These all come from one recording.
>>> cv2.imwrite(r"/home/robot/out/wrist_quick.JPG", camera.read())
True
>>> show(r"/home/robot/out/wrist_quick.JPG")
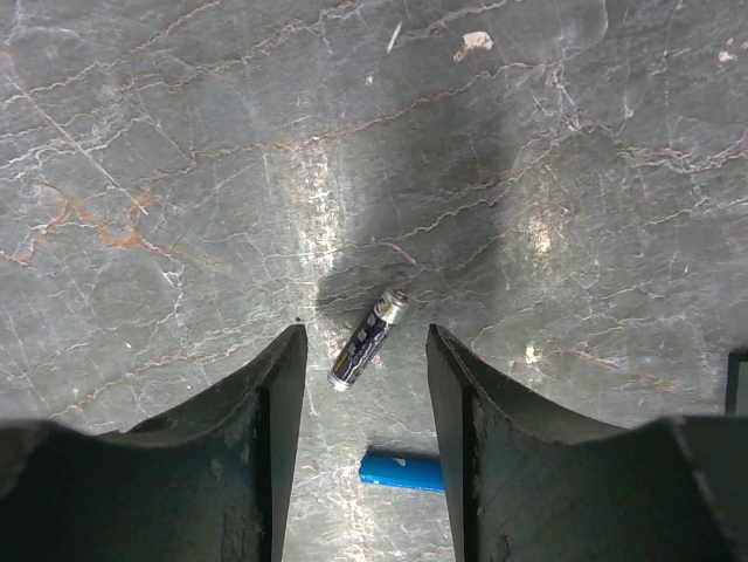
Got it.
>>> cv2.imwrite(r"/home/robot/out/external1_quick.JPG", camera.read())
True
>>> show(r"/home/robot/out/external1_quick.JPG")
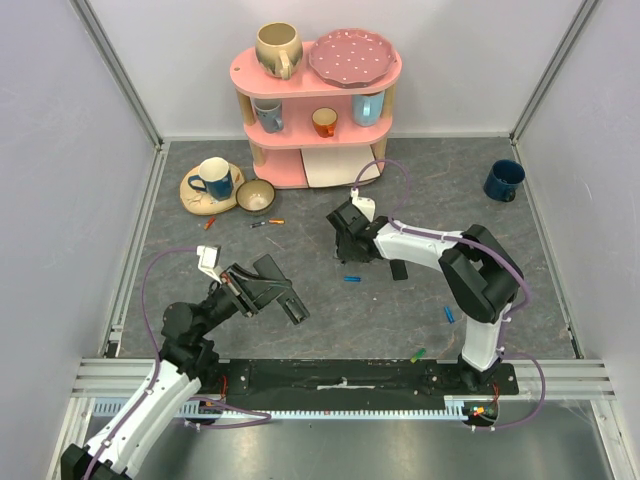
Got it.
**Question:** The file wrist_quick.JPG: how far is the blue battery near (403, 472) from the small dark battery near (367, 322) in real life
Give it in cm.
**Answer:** 6.2 centimeters

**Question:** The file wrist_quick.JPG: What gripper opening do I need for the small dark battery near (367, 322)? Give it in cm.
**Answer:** 1.0 centimeters

